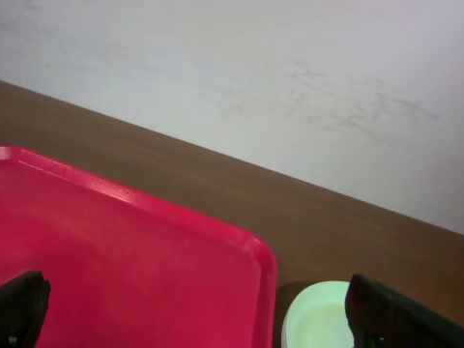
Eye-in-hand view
(1) The white plate at (315, 328) sideways from the fingers: how far?
Solution: 11.4 cm right
(2) 6 cm forward along the gripper axis — would that still leave it short of the white plate at (315, 328)?
Solution: yes
